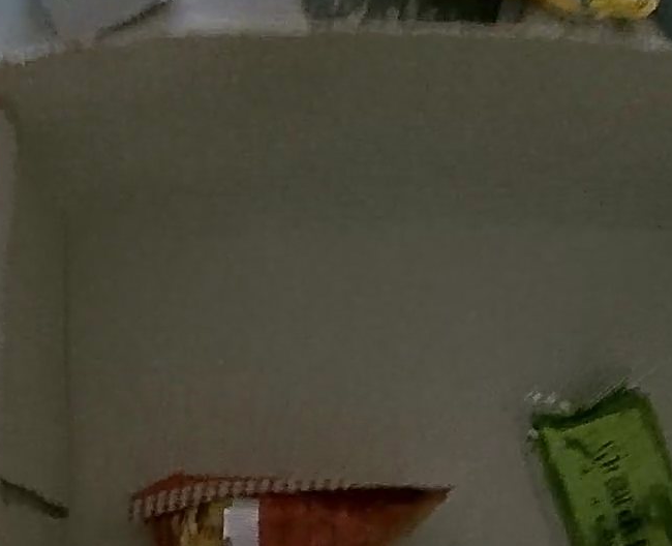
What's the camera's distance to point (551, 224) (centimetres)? 28.7 cm.
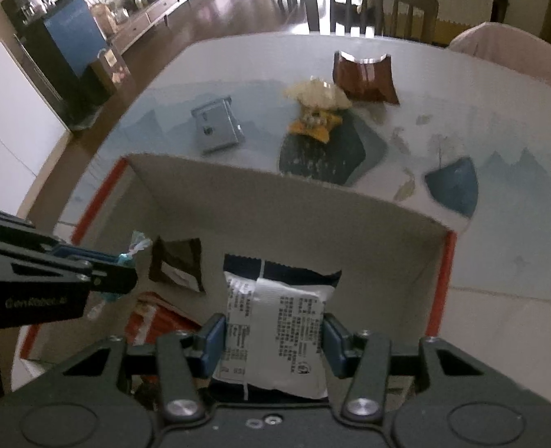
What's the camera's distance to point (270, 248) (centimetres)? 29.9 cm.
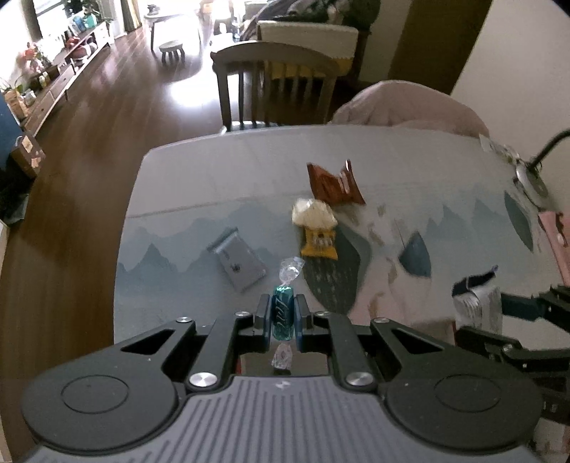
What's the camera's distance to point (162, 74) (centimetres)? 205.7 cm.
